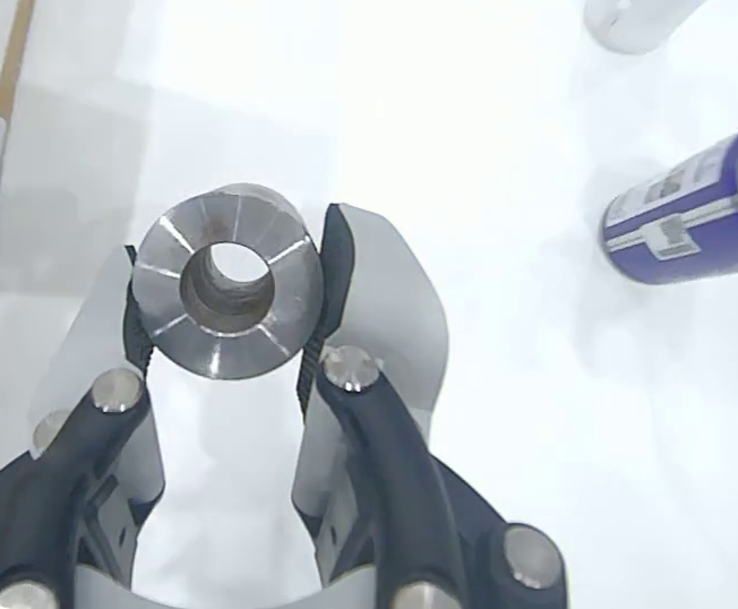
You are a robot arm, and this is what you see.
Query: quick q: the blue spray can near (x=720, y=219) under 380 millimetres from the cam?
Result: Yes.
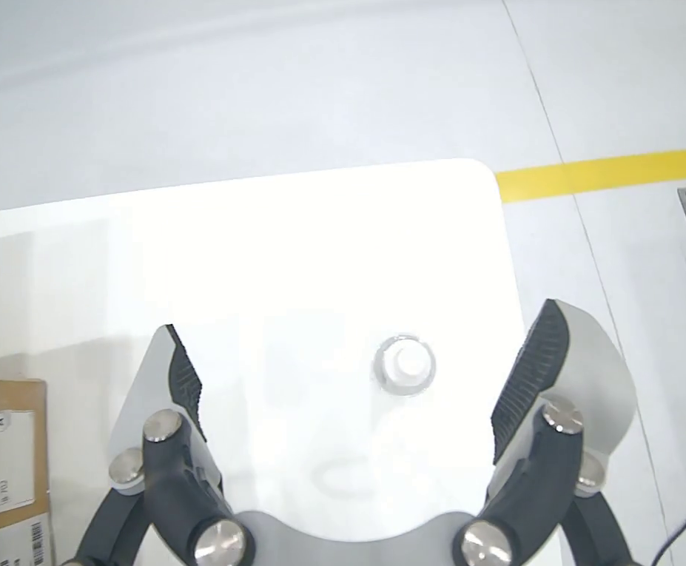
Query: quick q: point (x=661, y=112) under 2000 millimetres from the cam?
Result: Yes.
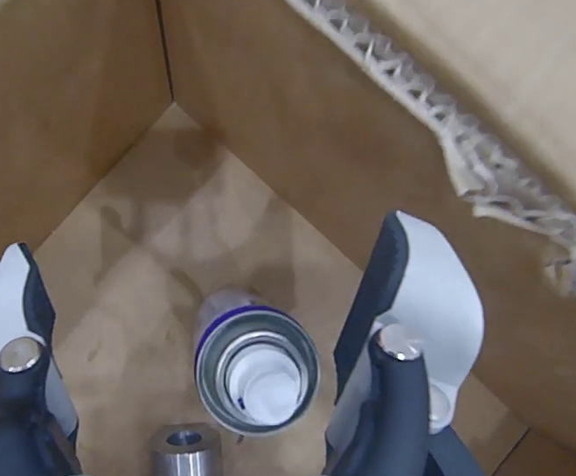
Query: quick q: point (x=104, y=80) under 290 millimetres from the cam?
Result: Yes.
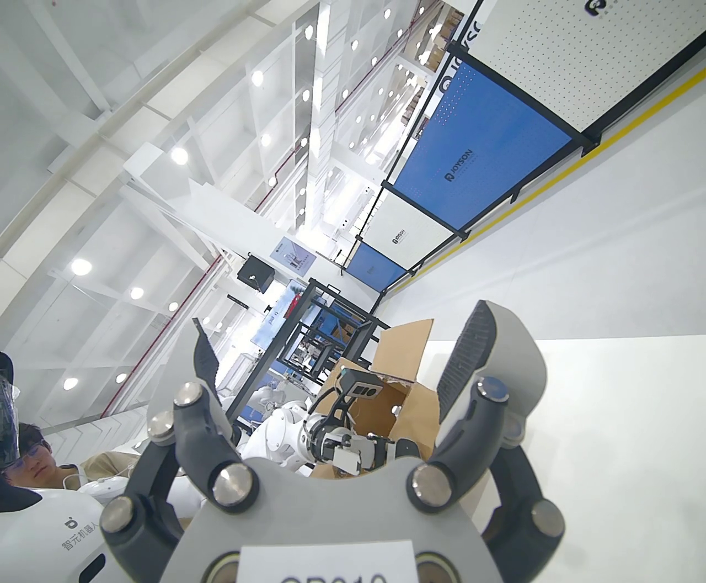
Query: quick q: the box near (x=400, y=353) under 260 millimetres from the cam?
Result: No.
